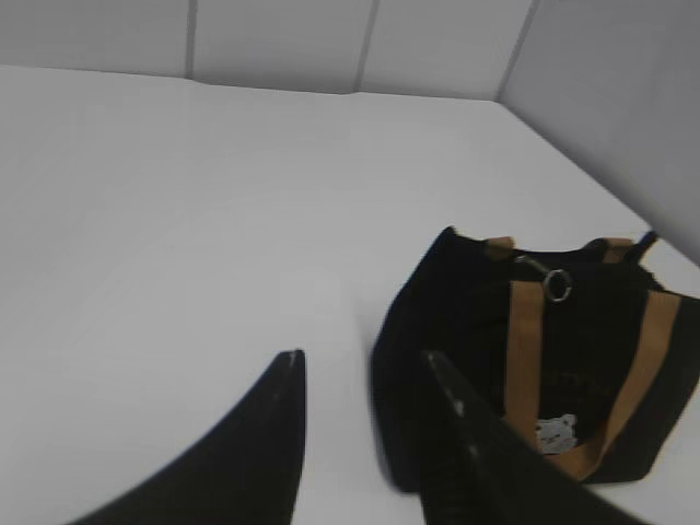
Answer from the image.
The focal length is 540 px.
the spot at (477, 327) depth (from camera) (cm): 31.8
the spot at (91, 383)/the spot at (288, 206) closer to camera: spot at (91, 383)
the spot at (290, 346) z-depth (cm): 43.3
